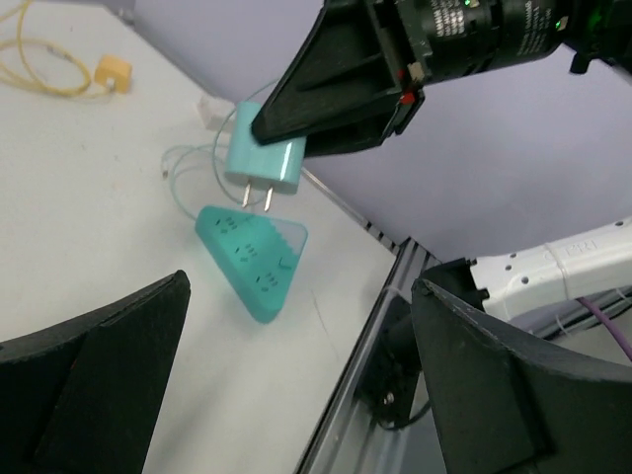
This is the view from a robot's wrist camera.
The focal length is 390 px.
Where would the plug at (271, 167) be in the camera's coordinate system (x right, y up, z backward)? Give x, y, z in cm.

(-2.3, 3.9, -20.8)

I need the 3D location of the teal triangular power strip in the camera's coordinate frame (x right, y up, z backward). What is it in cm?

(-6.8, -1.1, -44.7)

